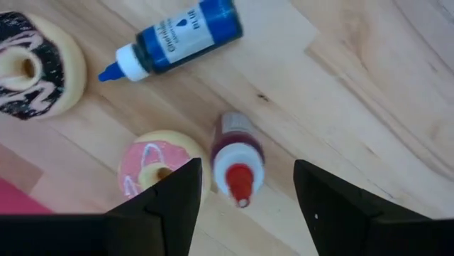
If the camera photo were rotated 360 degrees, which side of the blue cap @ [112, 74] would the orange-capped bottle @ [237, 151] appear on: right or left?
right
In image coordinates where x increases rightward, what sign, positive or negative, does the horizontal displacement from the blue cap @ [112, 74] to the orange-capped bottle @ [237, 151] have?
positive
